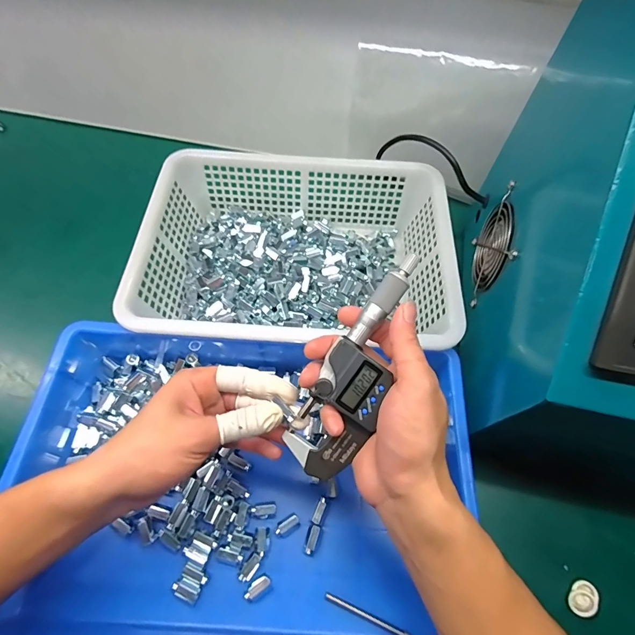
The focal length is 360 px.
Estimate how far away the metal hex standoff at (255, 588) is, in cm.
29.5
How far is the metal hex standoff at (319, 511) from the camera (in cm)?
32.1
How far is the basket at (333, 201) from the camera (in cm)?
40.8
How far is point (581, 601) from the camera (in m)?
0.297
